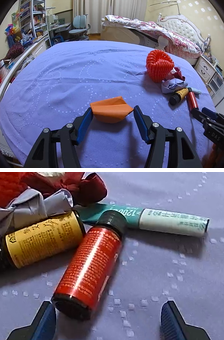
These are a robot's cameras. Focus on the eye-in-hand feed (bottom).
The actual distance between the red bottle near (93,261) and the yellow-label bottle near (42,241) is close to 3.8 centimetres.
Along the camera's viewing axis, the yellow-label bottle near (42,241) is 14.7 centimetres out.
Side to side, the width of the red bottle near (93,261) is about 2.5 centimetres.
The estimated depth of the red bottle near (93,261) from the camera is 13.3 centimetres.
